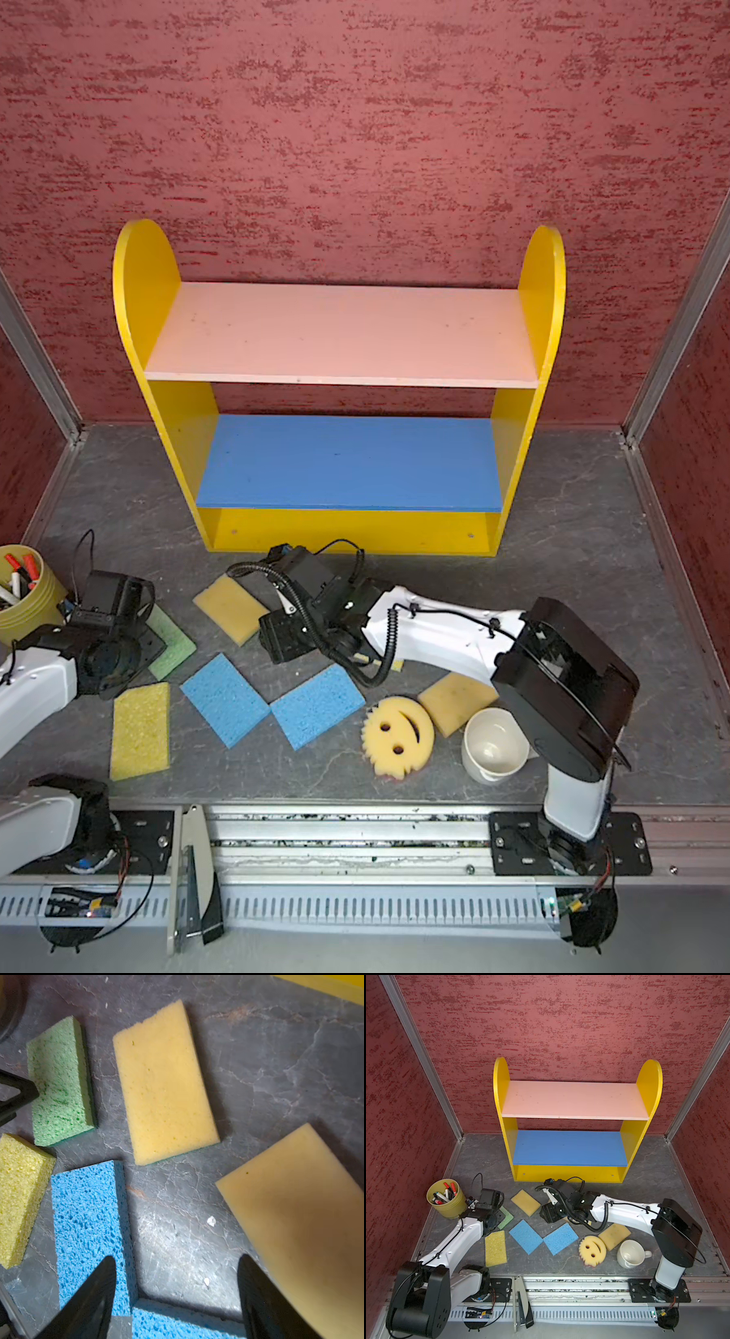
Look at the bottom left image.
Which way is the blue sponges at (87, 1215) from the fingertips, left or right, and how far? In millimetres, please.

77 mm left

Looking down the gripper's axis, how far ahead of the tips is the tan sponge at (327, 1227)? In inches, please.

1.0 in

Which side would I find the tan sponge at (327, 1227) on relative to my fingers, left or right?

right

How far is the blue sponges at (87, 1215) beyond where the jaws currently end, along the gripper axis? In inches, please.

3.3 in

